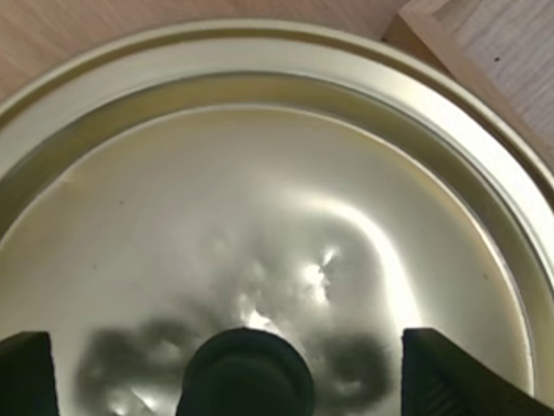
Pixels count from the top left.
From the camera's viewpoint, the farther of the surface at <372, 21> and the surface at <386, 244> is the surface at <372, 21>.
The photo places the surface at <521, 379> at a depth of 139 mm.
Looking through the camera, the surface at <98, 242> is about 140 mm away.
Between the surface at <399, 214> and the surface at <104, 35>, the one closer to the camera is the surface at <399, 214>.
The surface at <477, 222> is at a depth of 142 mm.
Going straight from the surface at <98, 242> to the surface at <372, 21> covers 130 mm.
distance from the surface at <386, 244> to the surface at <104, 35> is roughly 135 mm
